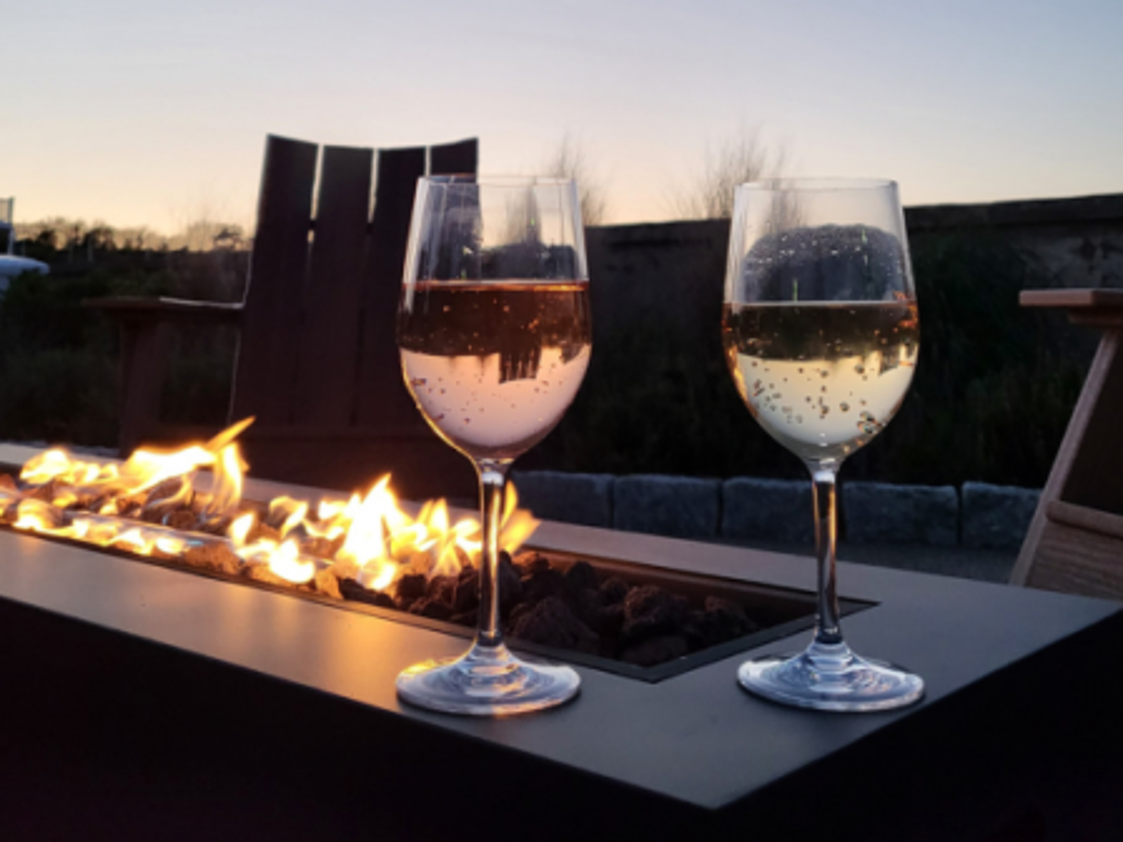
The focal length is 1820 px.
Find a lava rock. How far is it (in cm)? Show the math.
Position in the image: (555, 627)
Opposite edges: (520, 617), (597, 640)
Size in pixels = √((597 - 520)² + (640 - 617)²) = 80 px
Actual size ≈ 4.3 cm
Depth = focal length · actual size / size in pixels = 1820 · 4.3 / 80 = 97.8 cm
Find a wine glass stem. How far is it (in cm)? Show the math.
Position in the image: (490, 552)
Opposite edges: (487, 645), (492, 462)
Size in pixels = √((492 - 487)² + (645 - 462)²) = 183 px
Actual size ≈ 8.1 cm
Depth = focal length · actual size / size in pixels = 1820 · 8.1 / 183 = 80.6 cm
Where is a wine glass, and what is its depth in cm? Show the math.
Position in the image: (495, 382)
Opposite edges: (485, 712), (495, 181)
Size in pixels = √((495 - 485)² + (712 - 181)²) = 531 px
Actual size ≈ 23.1 cm
Depth = focal length · actual size / size in pixels = 1820 · 23.1 / 531 = 79.2 cm
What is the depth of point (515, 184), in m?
0.792
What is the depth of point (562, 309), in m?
0.788
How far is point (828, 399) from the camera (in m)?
0.799
